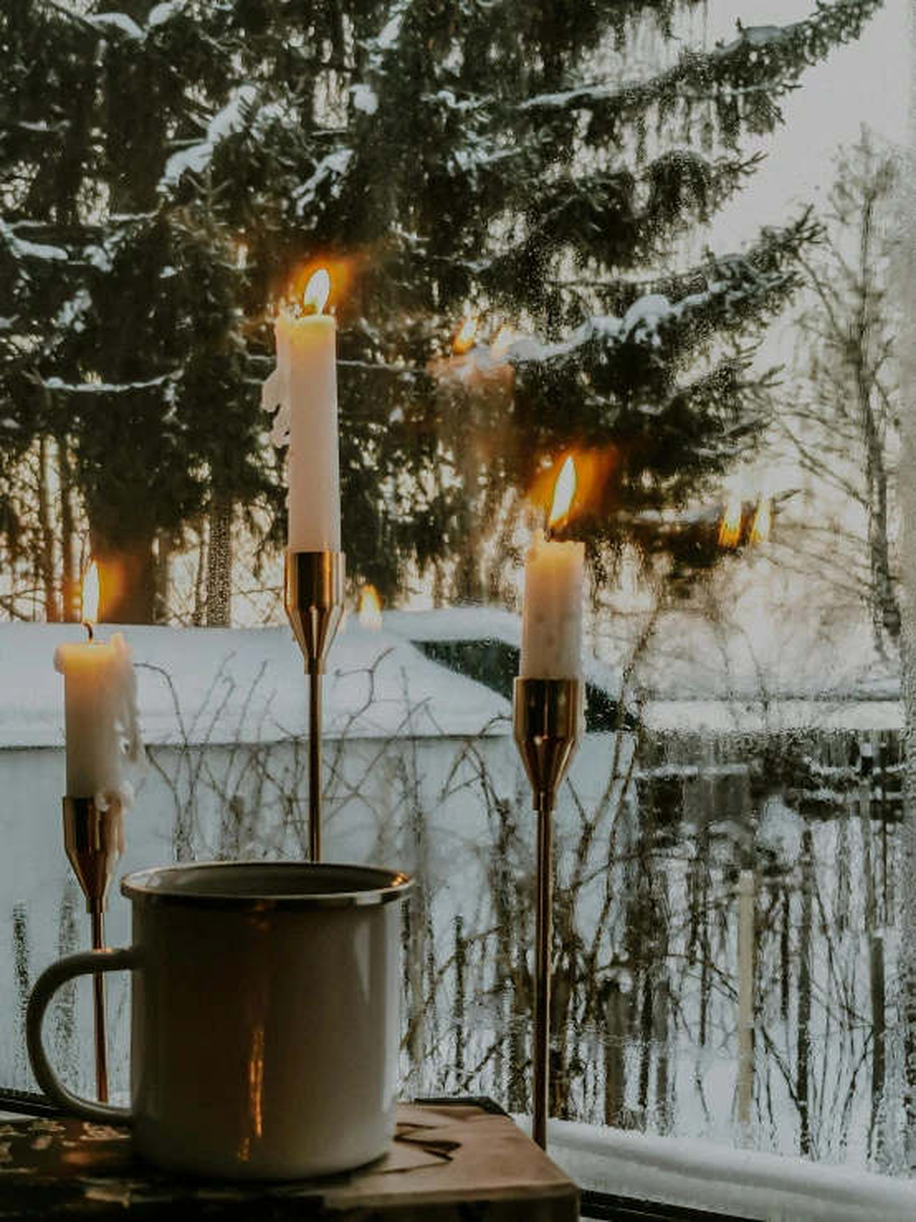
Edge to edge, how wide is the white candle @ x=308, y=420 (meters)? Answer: 0.023
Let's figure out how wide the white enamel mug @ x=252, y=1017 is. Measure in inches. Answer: 4.6
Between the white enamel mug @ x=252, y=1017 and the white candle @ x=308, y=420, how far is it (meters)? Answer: 0.246
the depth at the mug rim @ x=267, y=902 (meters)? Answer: 0.618
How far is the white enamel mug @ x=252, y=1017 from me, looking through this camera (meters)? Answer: 0.621
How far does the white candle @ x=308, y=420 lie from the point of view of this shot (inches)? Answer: 30.0
